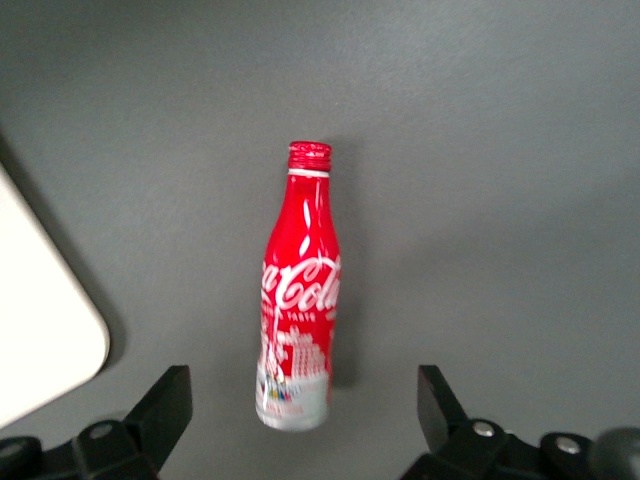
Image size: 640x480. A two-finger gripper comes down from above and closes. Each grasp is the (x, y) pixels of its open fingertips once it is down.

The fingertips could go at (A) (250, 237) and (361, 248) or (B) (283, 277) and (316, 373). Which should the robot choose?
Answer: A

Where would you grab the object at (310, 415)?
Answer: [[251, 279], [355, 288]]

